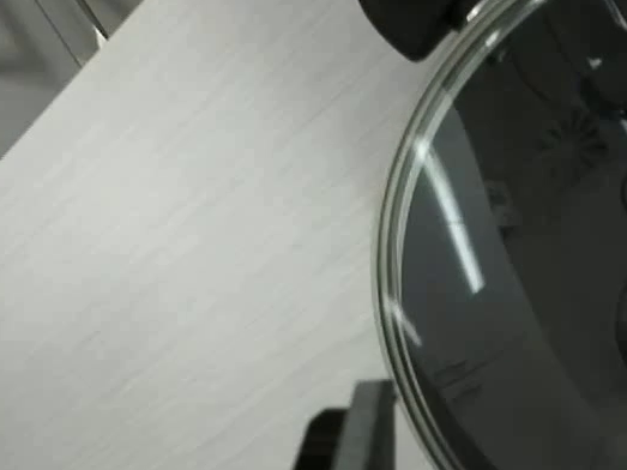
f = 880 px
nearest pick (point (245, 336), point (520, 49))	point (520, 49)
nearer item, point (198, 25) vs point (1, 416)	point (198, 25)
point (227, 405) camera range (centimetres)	51
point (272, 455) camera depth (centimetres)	51
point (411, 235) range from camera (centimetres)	32
